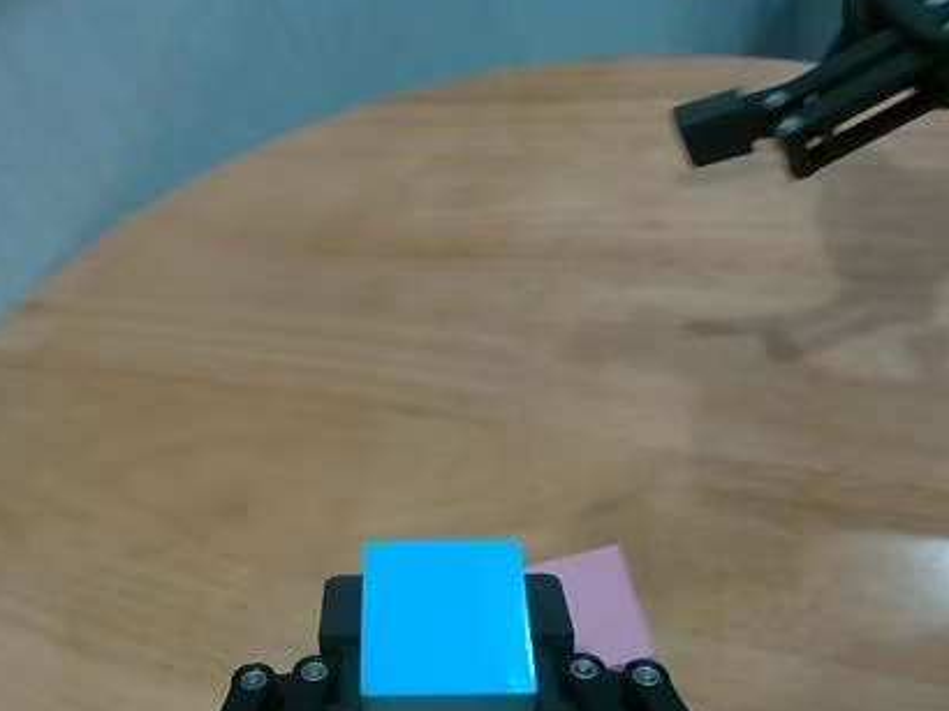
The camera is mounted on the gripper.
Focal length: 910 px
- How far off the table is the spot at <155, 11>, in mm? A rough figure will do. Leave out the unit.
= 71
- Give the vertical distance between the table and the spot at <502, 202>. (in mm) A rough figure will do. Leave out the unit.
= 0
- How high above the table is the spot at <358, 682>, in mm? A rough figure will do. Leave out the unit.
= 128
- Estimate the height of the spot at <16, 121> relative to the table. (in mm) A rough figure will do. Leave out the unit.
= 73
